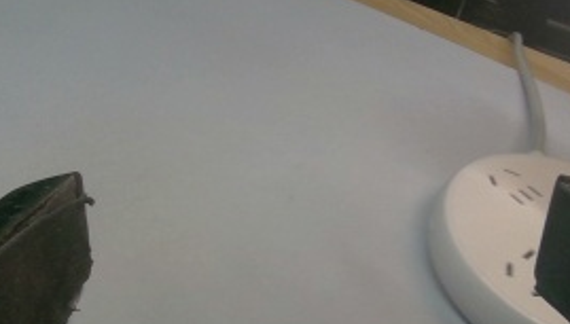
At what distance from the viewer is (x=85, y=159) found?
0.855 feet

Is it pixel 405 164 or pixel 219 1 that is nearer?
pixel 405 164

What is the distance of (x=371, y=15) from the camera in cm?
44.0

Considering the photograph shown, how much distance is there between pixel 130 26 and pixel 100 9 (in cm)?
4.5

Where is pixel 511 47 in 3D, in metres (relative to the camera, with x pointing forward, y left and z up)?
(0.432, -0.208, 0.105)

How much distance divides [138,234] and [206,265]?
0.128 ft

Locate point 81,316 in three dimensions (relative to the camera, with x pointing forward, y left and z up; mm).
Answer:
(190, 86, -65)

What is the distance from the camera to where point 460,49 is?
402mm

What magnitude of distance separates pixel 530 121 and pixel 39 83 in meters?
0.346

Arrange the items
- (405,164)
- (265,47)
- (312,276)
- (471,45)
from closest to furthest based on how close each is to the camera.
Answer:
(312,276) → (405,164) → (265,47) → (471,45)

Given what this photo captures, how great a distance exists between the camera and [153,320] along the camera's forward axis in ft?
0.628

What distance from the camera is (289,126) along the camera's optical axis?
301mm

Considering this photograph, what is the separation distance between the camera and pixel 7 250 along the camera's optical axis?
6.2 cm

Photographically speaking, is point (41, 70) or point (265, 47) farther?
point (265, 47)

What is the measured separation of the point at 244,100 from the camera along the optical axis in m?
0.319

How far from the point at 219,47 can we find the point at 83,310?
0.240 meters

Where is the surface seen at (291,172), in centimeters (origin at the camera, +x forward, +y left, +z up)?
(26.9, -0.3, -0.6)

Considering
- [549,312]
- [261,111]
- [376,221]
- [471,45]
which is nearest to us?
[549,312]

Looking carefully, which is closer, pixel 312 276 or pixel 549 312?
pixel 549 312

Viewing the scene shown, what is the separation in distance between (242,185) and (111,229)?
73mm

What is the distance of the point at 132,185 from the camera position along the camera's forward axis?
0.250m

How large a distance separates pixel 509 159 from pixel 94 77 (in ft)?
0.897

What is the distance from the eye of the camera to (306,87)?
0.338 meters
